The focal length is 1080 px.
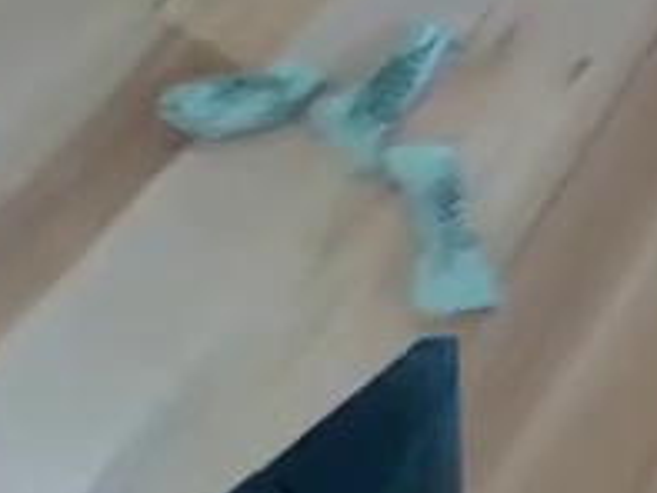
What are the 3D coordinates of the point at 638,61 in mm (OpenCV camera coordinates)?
(107, -64, 361)

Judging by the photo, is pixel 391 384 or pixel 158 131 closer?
pixel 391 384

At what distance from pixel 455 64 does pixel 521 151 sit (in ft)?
0.123

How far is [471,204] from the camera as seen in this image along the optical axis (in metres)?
0.332

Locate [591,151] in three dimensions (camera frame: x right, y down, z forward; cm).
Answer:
(8.6, -3.1, 34.4)

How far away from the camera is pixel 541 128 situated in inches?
13.61

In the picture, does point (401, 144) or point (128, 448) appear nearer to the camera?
point (128, 448)

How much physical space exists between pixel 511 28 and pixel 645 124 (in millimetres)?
56

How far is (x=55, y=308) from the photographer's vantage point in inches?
12.07

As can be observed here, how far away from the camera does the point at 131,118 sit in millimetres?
332

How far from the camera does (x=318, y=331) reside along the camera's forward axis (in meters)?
0.310

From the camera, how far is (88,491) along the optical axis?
0.946 ft

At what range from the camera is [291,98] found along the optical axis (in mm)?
330

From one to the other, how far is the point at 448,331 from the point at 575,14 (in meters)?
0.128

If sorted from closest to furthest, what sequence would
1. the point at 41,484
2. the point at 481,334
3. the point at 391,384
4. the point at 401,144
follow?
the point at 391,384 < the point at 41,484 < the point at 481,334 < the point at 401,144

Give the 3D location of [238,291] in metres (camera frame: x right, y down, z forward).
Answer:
(-0.024, 0.012, 0.313)

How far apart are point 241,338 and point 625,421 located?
0.368 ft

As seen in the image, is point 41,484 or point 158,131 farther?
point 158,131

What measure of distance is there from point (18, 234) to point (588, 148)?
0.570ft

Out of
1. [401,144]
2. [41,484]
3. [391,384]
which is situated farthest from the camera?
[401,144]

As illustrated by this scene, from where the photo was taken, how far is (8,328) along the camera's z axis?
0.304 metres

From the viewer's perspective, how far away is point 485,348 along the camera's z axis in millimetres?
313

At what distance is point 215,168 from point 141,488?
9.4 cm
